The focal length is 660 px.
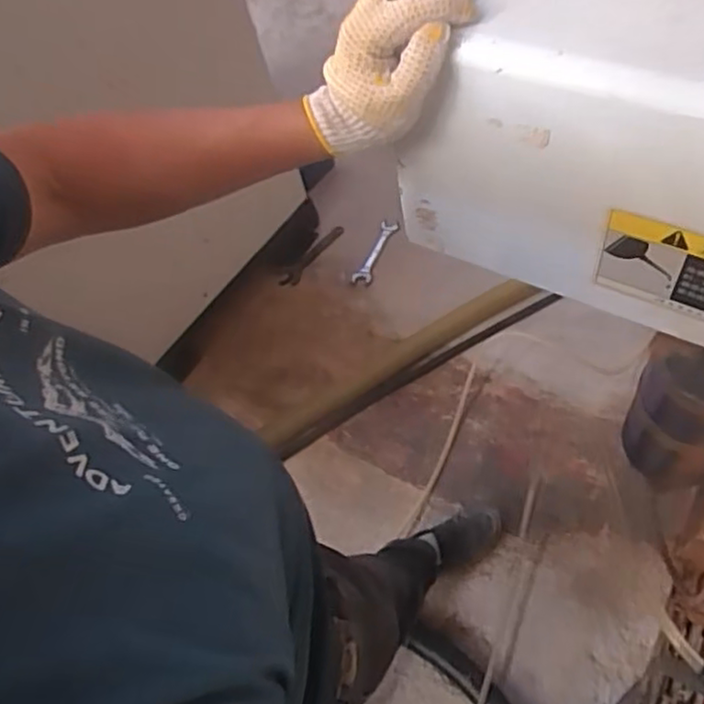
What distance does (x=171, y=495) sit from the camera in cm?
31.7

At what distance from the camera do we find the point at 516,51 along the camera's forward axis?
0.422 meters

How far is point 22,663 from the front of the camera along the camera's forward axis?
0.209m

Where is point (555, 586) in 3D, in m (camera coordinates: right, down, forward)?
(0.420, 0.478, 1.384)

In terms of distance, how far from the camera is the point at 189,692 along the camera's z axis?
244 mm

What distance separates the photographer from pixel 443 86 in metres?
0.464

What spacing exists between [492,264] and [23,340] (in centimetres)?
40.9

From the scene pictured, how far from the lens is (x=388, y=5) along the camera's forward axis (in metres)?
0.439

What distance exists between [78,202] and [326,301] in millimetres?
1360

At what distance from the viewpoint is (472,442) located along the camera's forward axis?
5.190ft

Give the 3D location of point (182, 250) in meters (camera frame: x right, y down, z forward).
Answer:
(-0.383, -0.232, 1.505)

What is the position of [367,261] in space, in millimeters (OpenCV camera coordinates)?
(45, -262, 1882)

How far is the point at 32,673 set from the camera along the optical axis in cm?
20.9

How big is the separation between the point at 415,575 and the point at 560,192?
32.99 inches

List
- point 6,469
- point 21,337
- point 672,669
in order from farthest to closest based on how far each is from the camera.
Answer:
1. point 672,669
2. point 21,337
3. point 6,469

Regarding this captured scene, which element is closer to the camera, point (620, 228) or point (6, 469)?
point (6, 469)

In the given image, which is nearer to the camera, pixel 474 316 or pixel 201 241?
pixel 201 241

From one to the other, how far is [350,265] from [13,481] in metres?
1.660

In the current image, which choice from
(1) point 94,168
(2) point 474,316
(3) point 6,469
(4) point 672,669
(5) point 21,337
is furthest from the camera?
(2) point 474,316

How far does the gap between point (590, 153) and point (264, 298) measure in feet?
4.862

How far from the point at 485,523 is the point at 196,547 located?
1203 millimetres

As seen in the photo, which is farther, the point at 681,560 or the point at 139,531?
the point at 681,560

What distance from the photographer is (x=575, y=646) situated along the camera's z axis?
1.315 m
